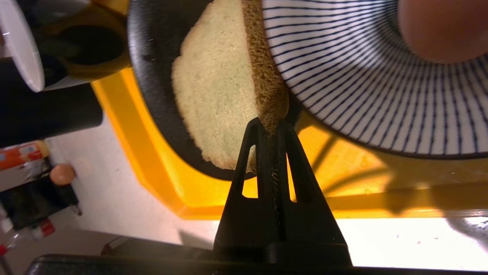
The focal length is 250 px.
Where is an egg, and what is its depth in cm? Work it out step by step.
Position in the image: (61, 175)
Opposite edges: (49, 174), (74, 174)
Size in the image = 74 - 49 = 25 px
Actual size ≈ 6.7 cm
Depth = focal length × actual size / size in the image = 250 × 6.7 / 25 = 67.0 cm
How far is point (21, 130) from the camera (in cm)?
35.1
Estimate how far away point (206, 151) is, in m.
0.239
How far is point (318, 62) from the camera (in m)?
0.115
